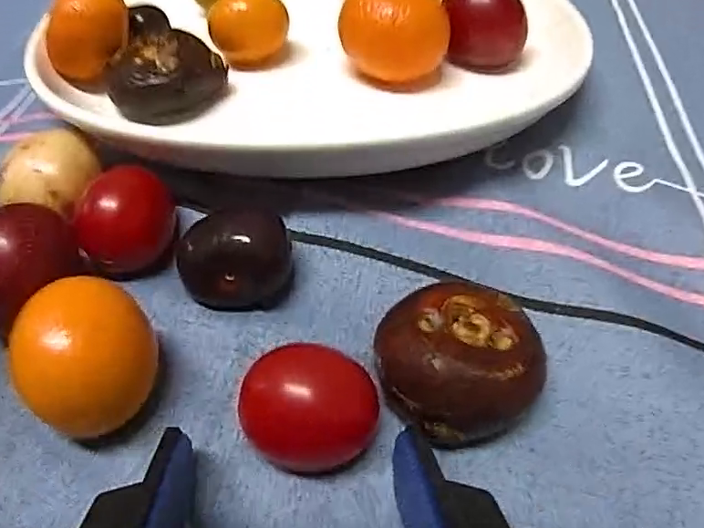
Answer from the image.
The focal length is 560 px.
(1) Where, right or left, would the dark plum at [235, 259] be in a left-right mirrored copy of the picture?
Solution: right
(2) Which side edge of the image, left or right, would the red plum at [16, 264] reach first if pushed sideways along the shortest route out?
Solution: left
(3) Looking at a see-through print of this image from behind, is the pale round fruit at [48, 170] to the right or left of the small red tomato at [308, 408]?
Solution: right
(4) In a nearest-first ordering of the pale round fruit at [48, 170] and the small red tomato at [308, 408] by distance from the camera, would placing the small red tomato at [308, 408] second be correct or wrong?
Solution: wrong
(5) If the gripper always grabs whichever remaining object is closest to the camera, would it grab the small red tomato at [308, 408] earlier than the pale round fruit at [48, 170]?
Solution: yes
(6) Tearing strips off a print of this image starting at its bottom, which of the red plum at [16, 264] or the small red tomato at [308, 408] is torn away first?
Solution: the small red tomato
